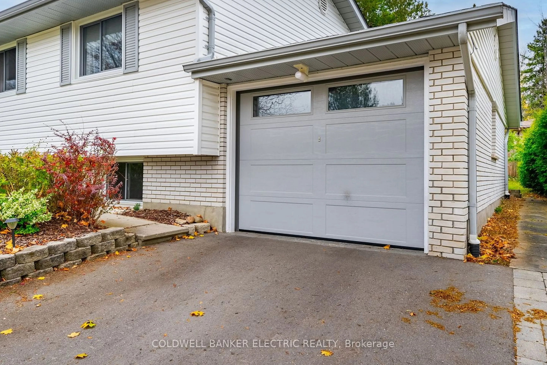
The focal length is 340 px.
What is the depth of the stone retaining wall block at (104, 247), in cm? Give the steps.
Endpoints: (91, 250), (115, 244)
Actual size ≈ 31.8 cm
Size in the image = √((115 − 91)² + (250 − 244)²) = 25 px
Distance = focal length × actual size ÷ size in the image = 340 × 31.8 ÷ 25 = 432.5 cm
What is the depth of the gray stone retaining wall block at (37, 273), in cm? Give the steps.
Endpoints: (25, 276), (53, 270)
Actual size ≈ 31.5 cm
Size in the image = √((53 − 25)² + (276 − 270)²) = 29 px
Distance = focal length × actual size ÷ size in the image = 340 × 31.5 ÷ 29 = 369.3 cm
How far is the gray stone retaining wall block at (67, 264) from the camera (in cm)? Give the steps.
Endpoints: (56, 267), (82, 260)
Actual size ≈ 31.0 cm
Size in the image = √((82 − 56)² + (267 − 260)²) = 27 px
Distance = focal length × actual size ÷ size in the image = 340 × 31.0 ÷ 27 = 390.4 cm
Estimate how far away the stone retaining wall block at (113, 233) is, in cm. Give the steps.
Endpoints: (101, 236), (125, 231)
Actual size ≈ 32.6 cm
Size in the image = √((125 − 101)² + (236 − 231)²) = 25 px
Distance = focal length × actual size ÷ size in the image = 340 × 32.6 ÷ 25 = 443.4 cm
